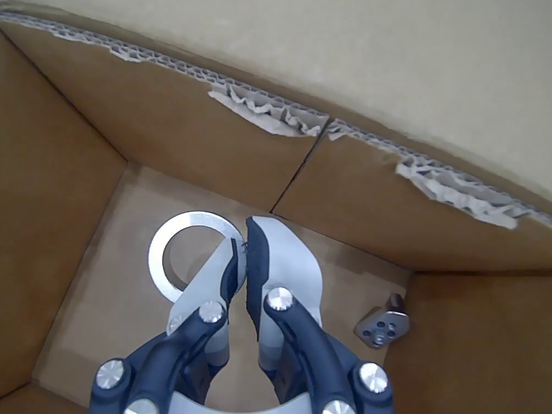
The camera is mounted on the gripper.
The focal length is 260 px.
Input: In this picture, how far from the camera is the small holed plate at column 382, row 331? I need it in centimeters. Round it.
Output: ~22 cm.
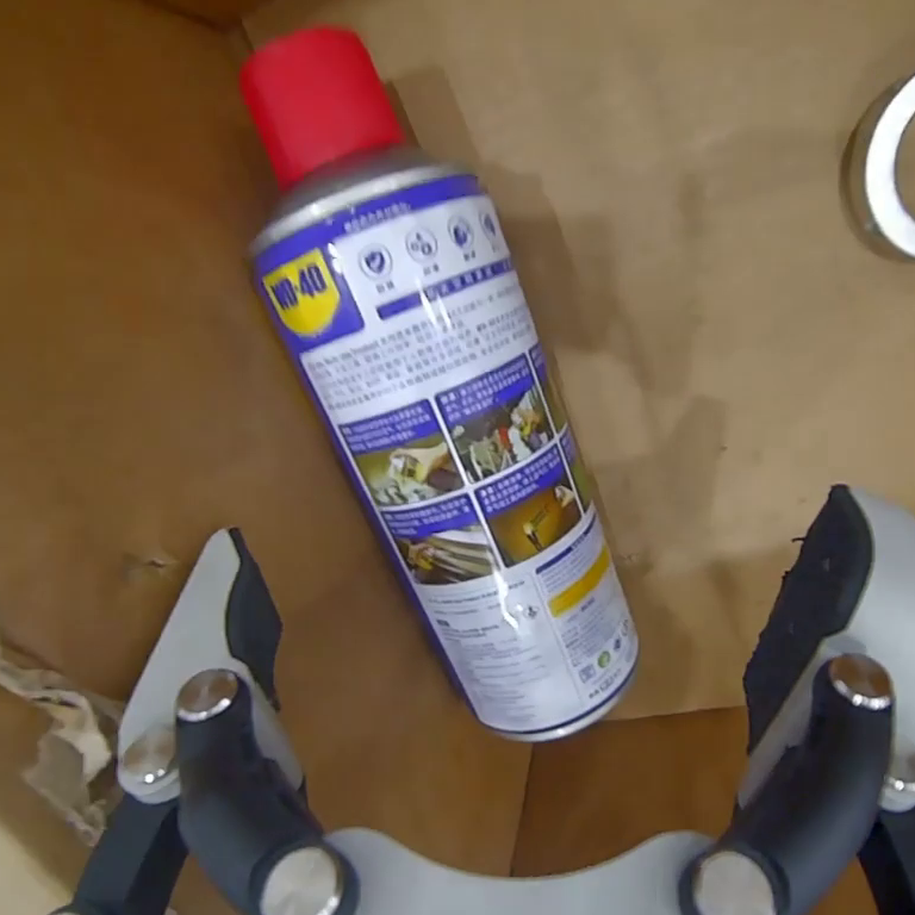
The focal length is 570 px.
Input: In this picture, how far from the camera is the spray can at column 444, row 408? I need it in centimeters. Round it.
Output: ~14 cm.
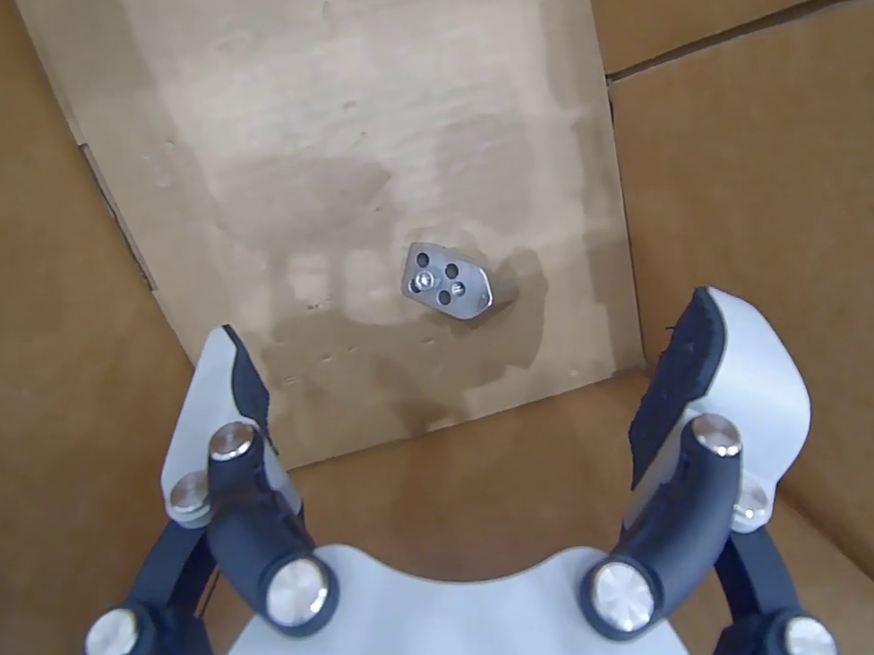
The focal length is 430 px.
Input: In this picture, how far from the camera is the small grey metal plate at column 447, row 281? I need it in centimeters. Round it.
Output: ~18 cm.
